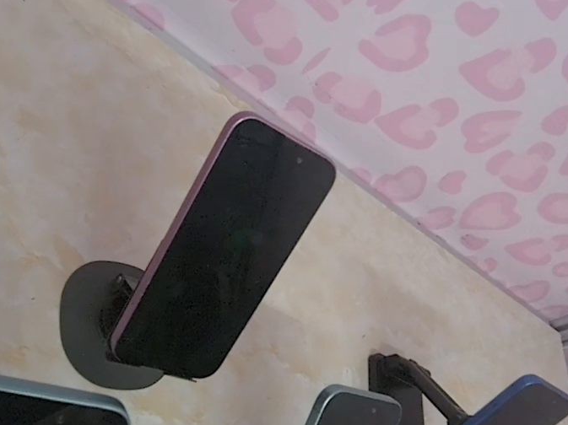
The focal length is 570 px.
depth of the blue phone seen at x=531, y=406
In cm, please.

42.5 cm.

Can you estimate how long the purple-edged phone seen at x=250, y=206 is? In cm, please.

Roughly 14.3 cm.

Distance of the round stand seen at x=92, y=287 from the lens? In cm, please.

It's 37.2 cm away.

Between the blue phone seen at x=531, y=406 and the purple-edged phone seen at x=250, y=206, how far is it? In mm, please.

It's about 277 mm.

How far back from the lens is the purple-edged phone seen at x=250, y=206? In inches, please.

Close to 11.6 in.

